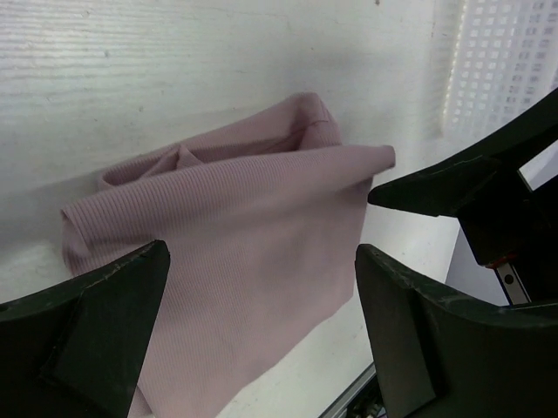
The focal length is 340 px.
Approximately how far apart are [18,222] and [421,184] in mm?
212

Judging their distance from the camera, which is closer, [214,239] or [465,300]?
[465,300]

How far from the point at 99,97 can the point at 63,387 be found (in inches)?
4.80

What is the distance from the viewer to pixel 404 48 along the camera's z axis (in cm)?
31.4

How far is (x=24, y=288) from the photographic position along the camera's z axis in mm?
155

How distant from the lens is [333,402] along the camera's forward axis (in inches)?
19.35

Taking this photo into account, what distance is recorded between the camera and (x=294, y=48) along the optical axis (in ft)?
0.730

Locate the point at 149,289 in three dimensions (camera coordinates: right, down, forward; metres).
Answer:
(-0.047, 0.030, 0.130)

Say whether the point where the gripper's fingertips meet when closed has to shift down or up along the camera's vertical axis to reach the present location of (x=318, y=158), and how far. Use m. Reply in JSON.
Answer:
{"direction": "up", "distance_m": 0.047}

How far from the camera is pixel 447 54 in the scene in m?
0.380

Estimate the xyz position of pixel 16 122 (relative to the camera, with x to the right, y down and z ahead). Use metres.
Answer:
(-0.102, -0.036, 0.134)

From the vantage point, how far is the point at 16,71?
0.129 metres

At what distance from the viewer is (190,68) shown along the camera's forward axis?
0.178 meters

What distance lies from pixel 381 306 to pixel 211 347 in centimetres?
12.7

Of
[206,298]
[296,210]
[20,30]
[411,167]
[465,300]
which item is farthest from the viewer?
[411,167]

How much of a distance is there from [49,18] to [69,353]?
126mm

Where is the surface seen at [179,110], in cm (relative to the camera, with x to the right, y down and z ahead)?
(-4.9, -5.4, 18.1)

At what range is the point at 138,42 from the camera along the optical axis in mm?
156

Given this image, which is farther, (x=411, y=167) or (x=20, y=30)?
(x=411, y=167)

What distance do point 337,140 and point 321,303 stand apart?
0.432 feet

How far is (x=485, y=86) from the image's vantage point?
1.219 feet

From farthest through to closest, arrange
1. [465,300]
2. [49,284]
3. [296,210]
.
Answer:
[296,210]
[49,284]
[465,300]

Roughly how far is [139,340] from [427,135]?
400mm

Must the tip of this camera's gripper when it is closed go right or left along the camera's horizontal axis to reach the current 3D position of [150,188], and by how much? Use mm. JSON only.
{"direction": "left", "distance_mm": 47}

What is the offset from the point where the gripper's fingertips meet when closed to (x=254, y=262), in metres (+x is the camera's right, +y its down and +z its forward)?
(-0.006, 0.014, 0.061)

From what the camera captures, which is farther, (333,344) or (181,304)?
(333,344)

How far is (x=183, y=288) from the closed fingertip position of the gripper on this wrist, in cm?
5.6
